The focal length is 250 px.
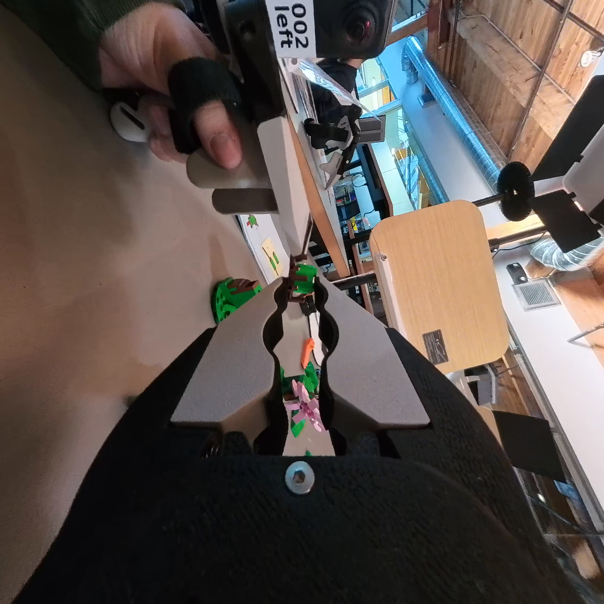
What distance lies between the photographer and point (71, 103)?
0.471 feet

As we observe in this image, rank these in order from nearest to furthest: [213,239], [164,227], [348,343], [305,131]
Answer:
1. [348,343]
2. [164,227]
3. [213,239]
4. [305,131]

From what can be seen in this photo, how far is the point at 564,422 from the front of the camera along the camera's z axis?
2.873 meters

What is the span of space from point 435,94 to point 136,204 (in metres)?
6.090

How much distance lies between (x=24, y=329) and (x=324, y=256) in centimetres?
105.5

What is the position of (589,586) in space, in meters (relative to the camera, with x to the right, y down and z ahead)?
(2.789, 2.764, 2.462)

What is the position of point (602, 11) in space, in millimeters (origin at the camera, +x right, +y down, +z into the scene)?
(2817, -2723, 2375)

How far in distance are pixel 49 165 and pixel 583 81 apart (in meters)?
4.674

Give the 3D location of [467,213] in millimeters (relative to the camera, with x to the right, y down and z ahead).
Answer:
(336, -180, 513)

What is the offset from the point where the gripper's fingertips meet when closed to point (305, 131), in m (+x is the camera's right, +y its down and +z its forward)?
(0.008, -0.351, 0.389)

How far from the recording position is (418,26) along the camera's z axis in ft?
14.989

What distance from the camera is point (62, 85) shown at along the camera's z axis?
0.141 meters

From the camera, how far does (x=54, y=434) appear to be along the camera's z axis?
104mm

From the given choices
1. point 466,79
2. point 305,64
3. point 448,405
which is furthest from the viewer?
point 466,79

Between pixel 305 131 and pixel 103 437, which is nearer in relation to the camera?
pixel 103 437

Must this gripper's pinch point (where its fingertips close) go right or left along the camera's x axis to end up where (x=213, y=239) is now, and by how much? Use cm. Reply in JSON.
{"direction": "left", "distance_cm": 8.6}

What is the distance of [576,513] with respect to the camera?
2704 mm

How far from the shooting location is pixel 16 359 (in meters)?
0.098

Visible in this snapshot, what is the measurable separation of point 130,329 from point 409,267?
0.495 m

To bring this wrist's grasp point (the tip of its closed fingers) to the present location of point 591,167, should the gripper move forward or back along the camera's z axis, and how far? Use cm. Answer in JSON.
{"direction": "forward", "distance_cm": 41.4}

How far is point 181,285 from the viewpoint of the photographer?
0.627 ft

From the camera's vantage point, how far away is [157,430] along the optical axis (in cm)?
6.2

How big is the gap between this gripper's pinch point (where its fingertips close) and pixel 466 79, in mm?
6828

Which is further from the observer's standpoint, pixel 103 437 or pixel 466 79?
pixel 466 79

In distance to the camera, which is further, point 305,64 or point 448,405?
point 305,64

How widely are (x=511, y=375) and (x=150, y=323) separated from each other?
4803 millimetres

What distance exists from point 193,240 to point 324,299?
0.155 meters
